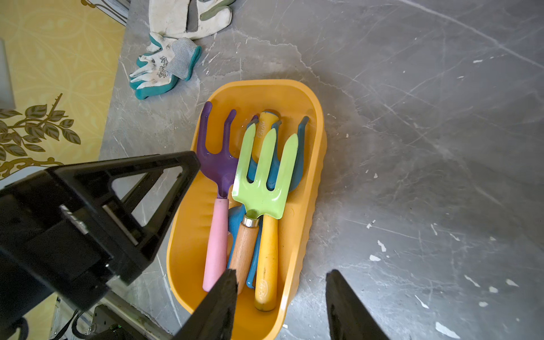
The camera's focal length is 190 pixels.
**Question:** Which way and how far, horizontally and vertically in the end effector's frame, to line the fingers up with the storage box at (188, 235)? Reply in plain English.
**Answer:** The alignment correction needed for the storage box at (188, 235) in the tool frame is 4.6 inches left and 3.6 inches down.

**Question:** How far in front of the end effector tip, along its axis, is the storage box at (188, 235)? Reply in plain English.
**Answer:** Along the gripper's pointing direction, the storage box at (188, 235) lies ahead of the fingertips by 4.8 inches.

